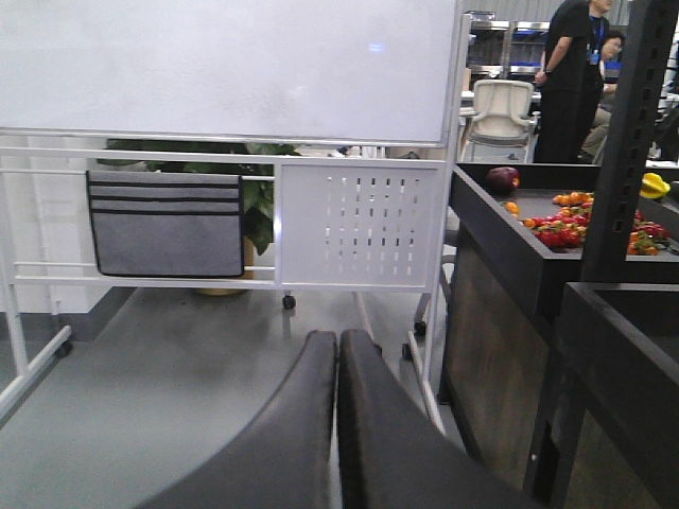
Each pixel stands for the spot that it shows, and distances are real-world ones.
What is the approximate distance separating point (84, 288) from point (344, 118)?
46.47 inches

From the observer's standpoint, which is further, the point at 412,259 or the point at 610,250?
the point at 412,259

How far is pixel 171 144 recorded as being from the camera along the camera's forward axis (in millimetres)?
1454

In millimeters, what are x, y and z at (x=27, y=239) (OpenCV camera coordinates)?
(-1034, 1, 1774)

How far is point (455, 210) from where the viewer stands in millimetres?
1372

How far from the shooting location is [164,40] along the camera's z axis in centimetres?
128.4

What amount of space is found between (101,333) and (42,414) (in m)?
0.48

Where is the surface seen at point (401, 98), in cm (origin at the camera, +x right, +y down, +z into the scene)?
(16.5, -35.9, 134.1)

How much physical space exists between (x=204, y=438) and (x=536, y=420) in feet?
3.06

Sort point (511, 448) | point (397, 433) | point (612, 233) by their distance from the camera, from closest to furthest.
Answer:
point (397, 433) < point (612, 233) < point (511, 448)

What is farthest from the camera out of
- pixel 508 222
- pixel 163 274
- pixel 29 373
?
pixel 29 373

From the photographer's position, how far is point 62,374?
1745 mm

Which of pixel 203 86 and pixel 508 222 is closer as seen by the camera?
pixel 508 222

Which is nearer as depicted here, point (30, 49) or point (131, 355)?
point (30, 49)

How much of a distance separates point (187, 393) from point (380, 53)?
46.30 inches

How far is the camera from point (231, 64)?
1.30 m

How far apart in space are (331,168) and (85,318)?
1.15 m

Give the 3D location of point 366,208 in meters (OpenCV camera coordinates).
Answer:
(0.081, -0.083, 1.433)

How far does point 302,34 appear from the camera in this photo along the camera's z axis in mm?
1285

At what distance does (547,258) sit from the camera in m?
0.82

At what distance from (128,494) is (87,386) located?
52.5cm

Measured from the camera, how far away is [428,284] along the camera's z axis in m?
1.50

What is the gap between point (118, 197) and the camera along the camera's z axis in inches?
55.04
